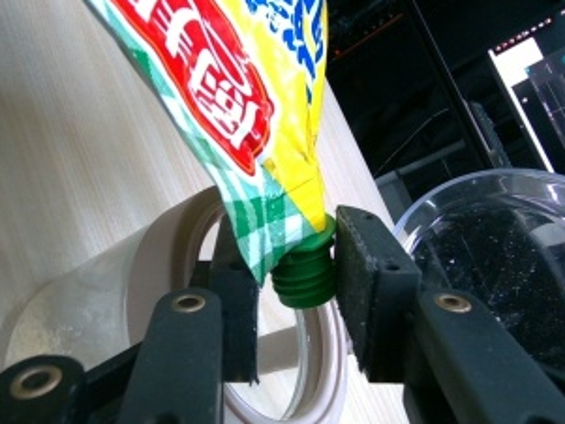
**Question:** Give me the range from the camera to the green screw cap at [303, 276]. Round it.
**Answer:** 0.09 m

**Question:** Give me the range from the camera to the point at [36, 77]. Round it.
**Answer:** 0.19 m

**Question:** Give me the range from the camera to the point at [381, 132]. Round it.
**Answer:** 2.14 m

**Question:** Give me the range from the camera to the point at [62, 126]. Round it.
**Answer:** 0.19 m

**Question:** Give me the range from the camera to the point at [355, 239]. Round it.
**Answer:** 0.09 m

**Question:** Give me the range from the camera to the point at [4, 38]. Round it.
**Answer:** 0.19 m

